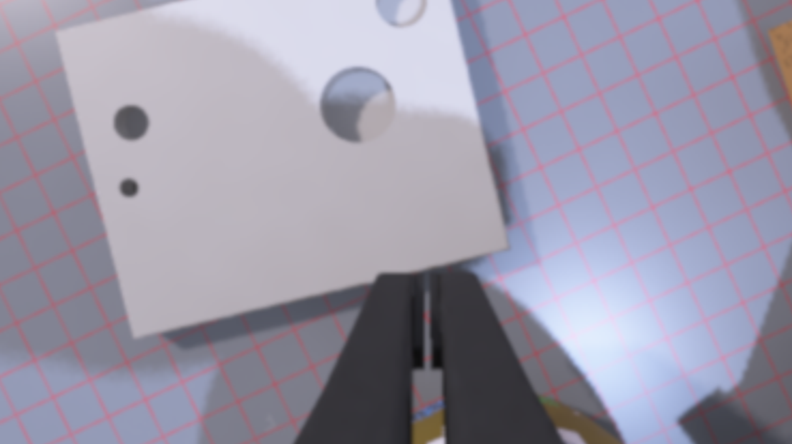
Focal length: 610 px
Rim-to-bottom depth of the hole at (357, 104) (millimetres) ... 8
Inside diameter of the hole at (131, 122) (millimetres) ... 8
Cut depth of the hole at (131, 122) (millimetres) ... 6
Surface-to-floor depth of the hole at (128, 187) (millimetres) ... 7
